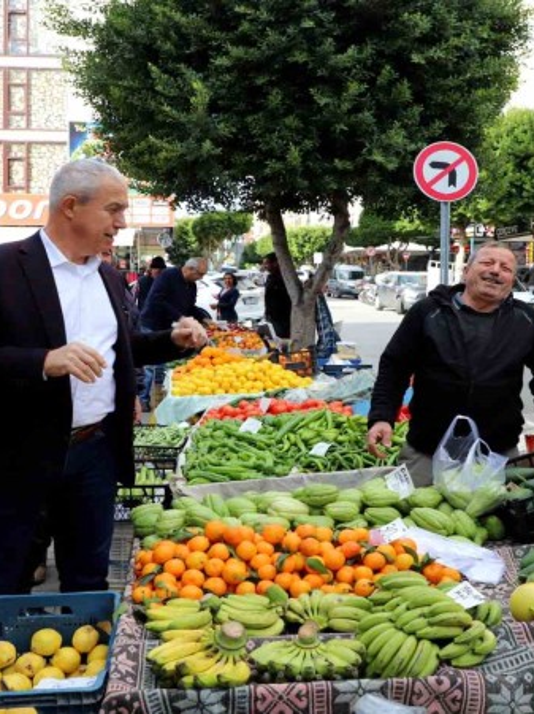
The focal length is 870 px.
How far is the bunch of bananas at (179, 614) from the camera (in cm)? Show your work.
Edges: (145, 625), (213, 614)
True span: about 23.6 cm
Span in pixels = sqrt((213 - 145)^2 + (625 - 614)^2) = 69 px
Depth = focal length * true span / span in pixels = 870 * 23.6 / 69 = 297.6 cm
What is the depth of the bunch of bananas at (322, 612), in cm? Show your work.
Edges: (285, 604), (370, 613)
True span: about 30.2 cm
Span in pixels = sqrt((370 - 285)^2 + (613 - 604)^2) = 85 px
Depth = focal length * true span / span in pixels = 870 * 30.2 / 85 = 309.1 cm
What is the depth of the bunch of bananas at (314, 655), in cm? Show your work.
Edges: (249, 654), (363, 648)
True span: about 35.6 cm
Span in pixels = sqrt((363 - 249)^2 + (654 - 648)^2) = 114 px
Depth = focal length * true span / span in pixels = 870 * 35.6 / 114 = 271.7 cm
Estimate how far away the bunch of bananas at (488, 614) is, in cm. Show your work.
Edges: (474, 620), (498, 601)
True span: about 10.5 cm
Span in pixels = sqrt((498 - 474)^2 + (620 - 601)^2) = 31 px
Depth = focal length * true span / span in pixels = 870 * 10.5 / 31 = 294.7 cm
